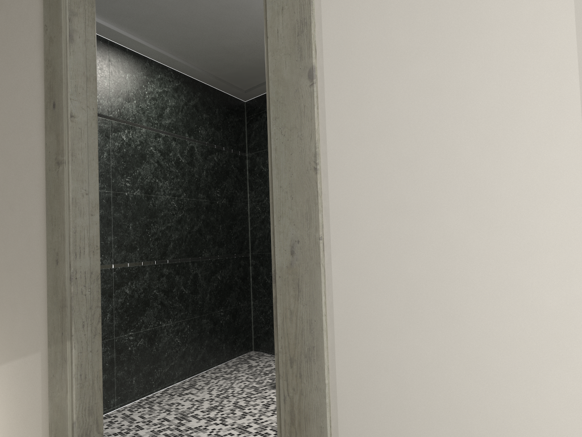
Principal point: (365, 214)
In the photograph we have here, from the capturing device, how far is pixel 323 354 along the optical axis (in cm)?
154

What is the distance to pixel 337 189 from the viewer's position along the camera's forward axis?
5.08 feet

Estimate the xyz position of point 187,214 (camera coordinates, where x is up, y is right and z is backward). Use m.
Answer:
(0.01, -1.64, -4.59)

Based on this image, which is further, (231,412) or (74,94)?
(231,412)

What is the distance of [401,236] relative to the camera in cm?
148

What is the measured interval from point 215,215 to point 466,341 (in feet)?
13.2

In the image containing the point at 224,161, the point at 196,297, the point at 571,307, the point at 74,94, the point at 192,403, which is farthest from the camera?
the point at 224,161

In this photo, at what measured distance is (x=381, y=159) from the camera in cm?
151

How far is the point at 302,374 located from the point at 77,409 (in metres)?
1.25

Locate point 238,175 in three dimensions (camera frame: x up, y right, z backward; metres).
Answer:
(0.43, -1.39, -5.43)

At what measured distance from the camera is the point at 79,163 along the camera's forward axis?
7.35 ft

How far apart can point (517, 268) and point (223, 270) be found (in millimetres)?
4164

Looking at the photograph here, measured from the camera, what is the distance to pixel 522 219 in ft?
4.51

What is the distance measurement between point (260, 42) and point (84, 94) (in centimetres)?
203

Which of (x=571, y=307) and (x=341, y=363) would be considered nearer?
(x=571, y=307)

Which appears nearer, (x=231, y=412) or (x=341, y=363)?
(x=341, y=363)

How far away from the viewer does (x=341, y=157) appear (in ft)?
5.08

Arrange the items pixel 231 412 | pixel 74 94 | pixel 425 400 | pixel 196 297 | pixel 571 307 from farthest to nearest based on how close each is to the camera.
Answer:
1. pixel 196 297
2. pixel 231 412
3. pixel 74 94
4. pixel 425 400
5. pixel 571 307

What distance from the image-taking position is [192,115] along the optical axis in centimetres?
474

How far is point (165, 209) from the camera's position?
4312 mm

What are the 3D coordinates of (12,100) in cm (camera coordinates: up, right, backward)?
(56, -174, -244)

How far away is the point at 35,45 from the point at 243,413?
2567mm

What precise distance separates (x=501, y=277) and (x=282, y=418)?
2.75ft
